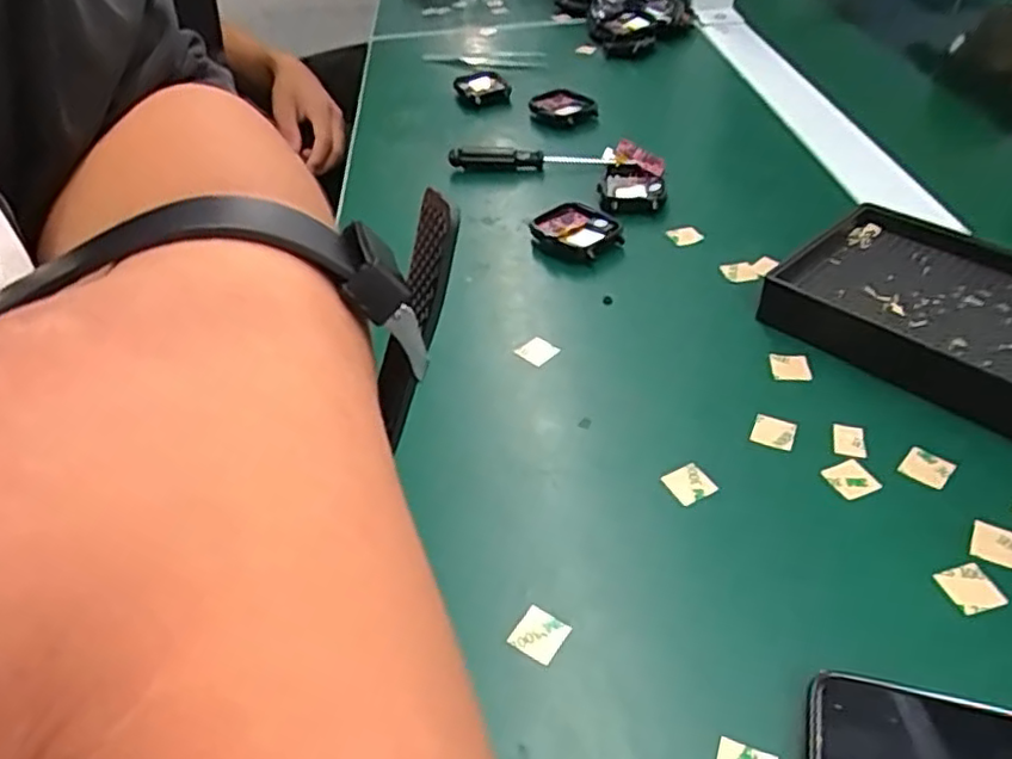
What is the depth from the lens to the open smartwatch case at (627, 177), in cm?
43.2
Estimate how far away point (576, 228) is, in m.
0.40
